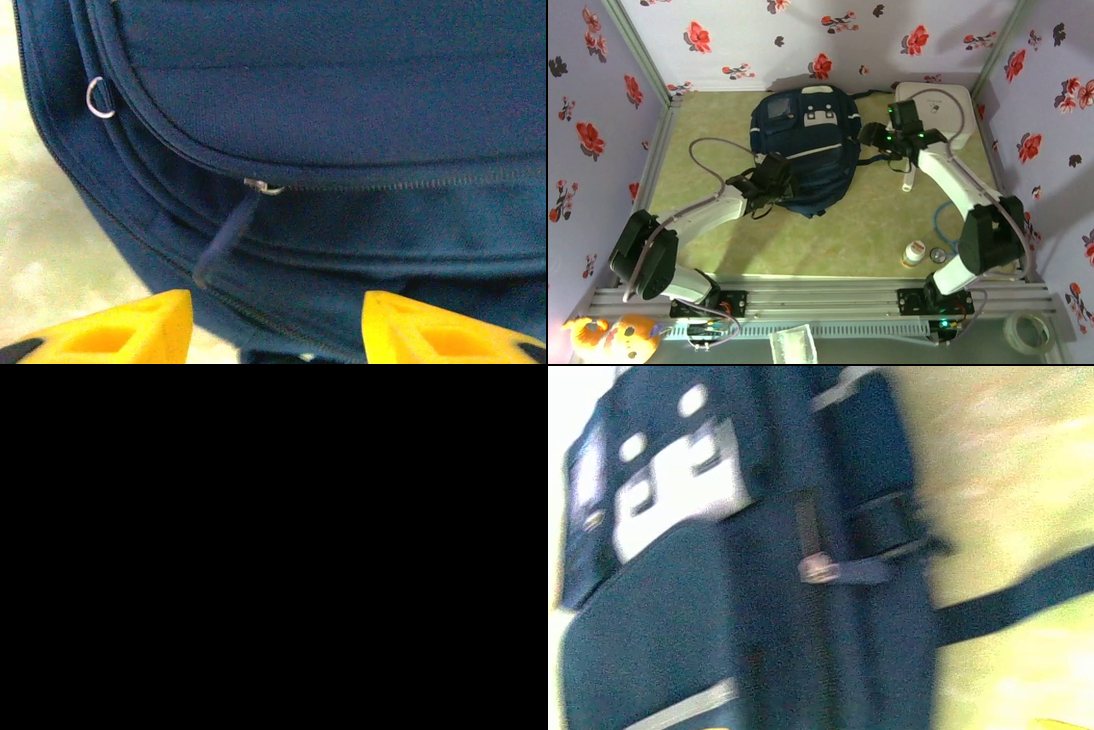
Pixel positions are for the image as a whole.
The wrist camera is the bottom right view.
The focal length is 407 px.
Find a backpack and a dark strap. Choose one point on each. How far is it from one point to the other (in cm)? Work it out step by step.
Backpack: at (743, 636), depth ≈ 18.8 cm
Dark strap: at (1066, 584), depth ≈ 22.1 cm
Gap across the image ≈ 16.8 cm
Depth gap = 22.1 − 18.8 = 3.3 cm
Total distance = √(gap across the image² + depth gap²) = √(16.8² + 3.3²) = 17.1 cm
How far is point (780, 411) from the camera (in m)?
0.224
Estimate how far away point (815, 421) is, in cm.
22.6
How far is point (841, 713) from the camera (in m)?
0.195
